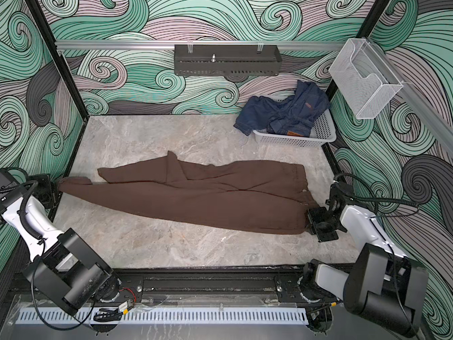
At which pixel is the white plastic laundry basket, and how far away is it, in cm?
(324, 130), 110.5 cm
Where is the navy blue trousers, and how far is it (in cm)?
(294, 115), 116.1 cm
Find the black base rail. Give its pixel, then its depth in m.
(133, 280), 0.767 m
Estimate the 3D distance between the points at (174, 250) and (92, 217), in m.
0.327
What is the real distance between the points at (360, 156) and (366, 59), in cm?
37.8
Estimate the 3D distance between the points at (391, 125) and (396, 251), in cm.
55.5
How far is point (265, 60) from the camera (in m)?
0.979
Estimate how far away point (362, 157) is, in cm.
97.7
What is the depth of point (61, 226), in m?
0.875
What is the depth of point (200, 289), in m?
0.760
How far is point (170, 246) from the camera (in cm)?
83.6
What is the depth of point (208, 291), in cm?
76.0
